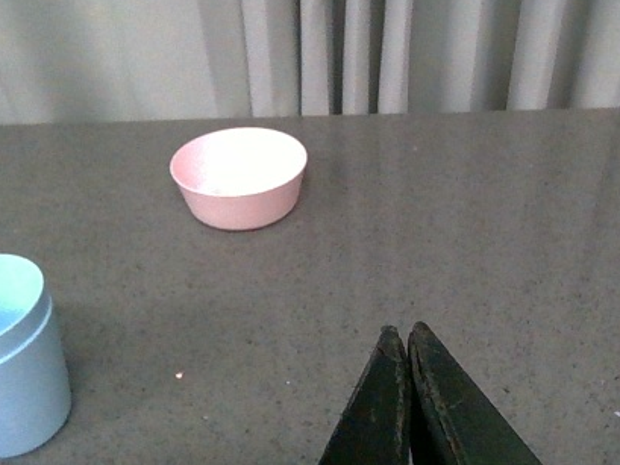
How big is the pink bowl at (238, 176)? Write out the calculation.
Physical size ≈ 11.3 cm
Edges: (173, 178), (302, 178)
Size in pixels = 302 − 173 = 129 px
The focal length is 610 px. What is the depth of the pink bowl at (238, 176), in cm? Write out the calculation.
Distance from the camera = focal length × physical size / size in pixels = 610 × 11.3 / 129 = 53.4 cm
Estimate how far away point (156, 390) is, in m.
0.378
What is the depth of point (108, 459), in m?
0.337
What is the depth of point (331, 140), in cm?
66.0
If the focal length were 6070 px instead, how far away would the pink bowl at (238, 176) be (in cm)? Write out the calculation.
Distance from the camera = focal length × physical size / size in pixels = 6070 × 11.3 / 129 = 531.7 cm
